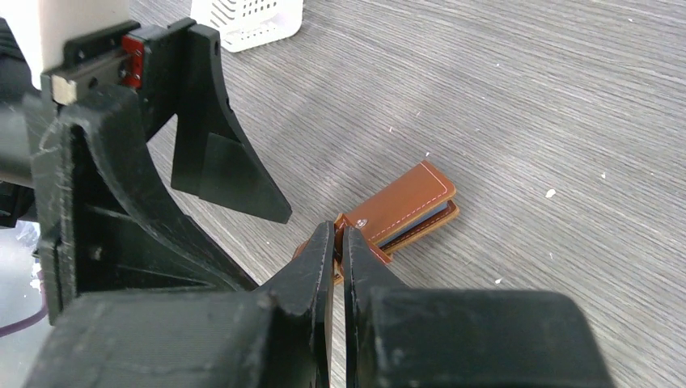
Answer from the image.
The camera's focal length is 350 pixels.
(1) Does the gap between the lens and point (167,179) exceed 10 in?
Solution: yes
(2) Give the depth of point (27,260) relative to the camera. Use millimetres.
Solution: approximately 392 mm
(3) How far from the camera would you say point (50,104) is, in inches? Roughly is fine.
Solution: approximately 4 in
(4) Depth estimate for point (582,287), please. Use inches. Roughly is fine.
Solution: approximately 8 in
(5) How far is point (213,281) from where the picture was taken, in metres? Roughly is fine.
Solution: approximately 0.15 m
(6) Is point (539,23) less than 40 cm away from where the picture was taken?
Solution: yes
